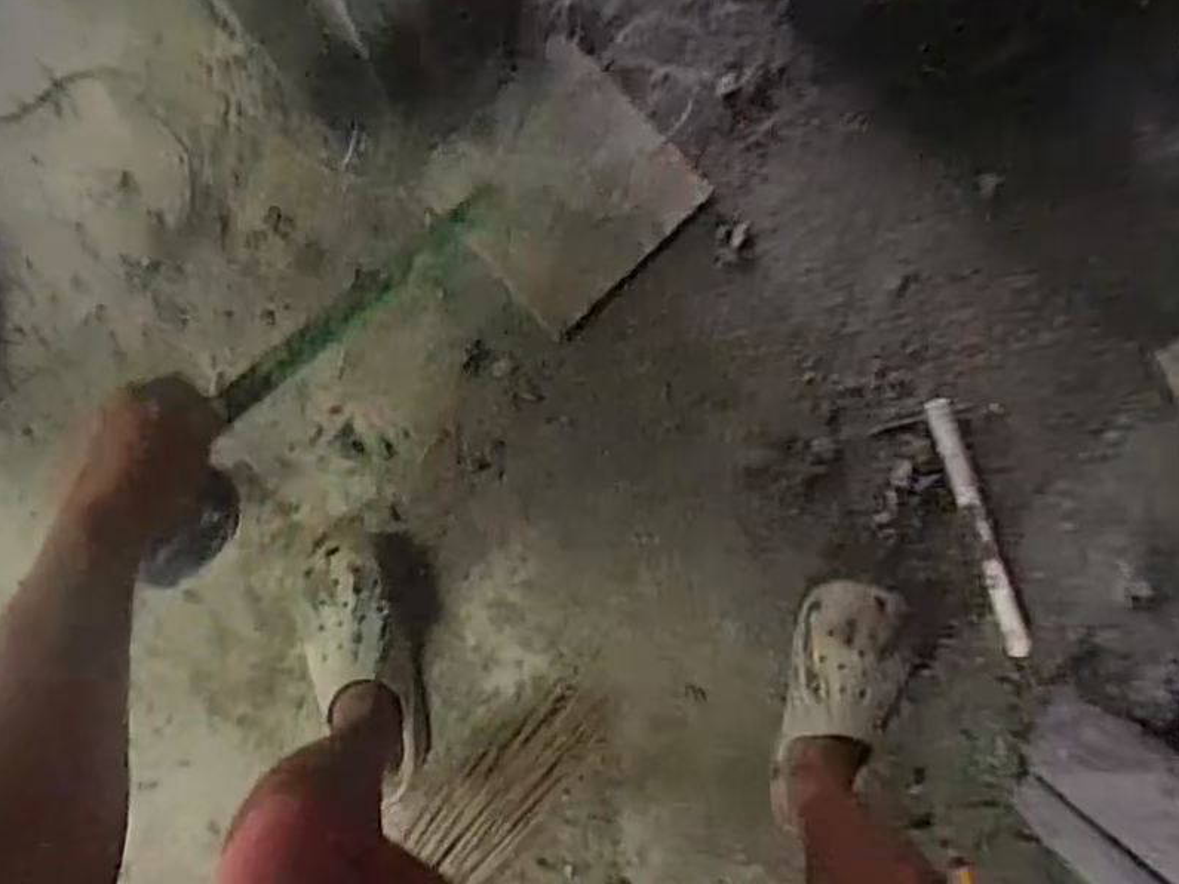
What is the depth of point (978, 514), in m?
0.98
